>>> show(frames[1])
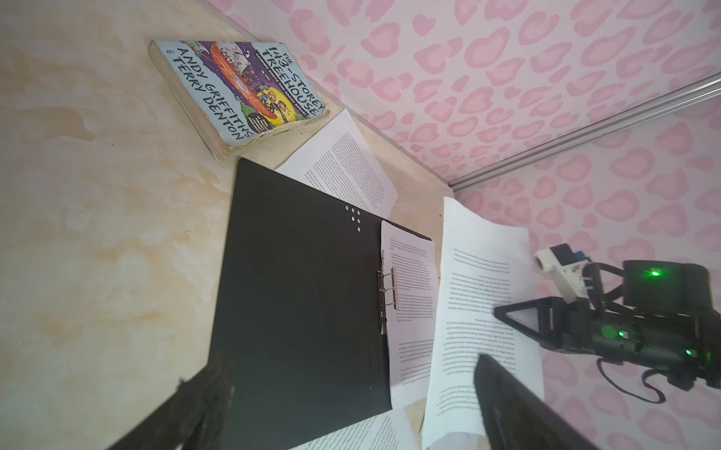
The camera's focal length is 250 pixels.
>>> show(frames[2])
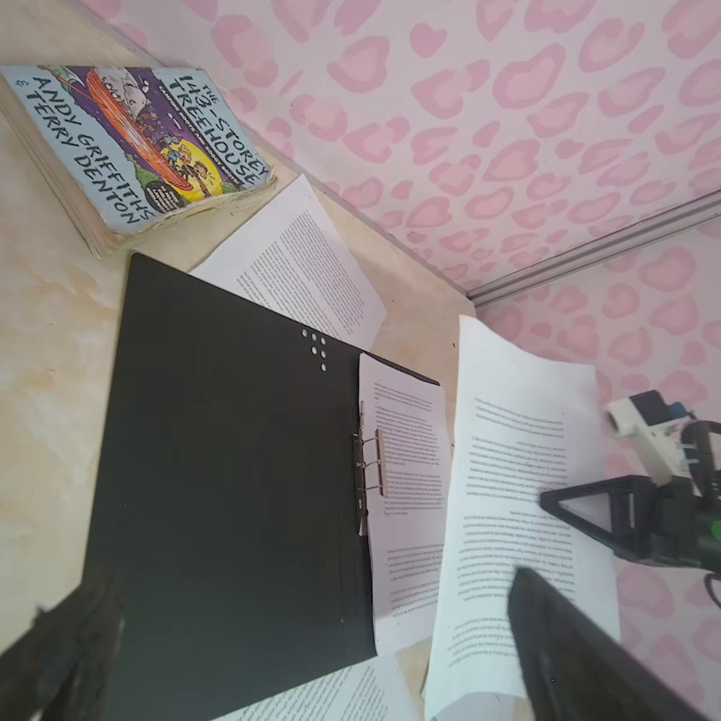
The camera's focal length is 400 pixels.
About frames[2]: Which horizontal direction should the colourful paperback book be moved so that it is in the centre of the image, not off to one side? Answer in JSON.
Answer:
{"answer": "right"}
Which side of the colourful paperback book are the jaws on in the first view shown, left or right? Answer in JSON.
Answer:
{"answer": "right"}
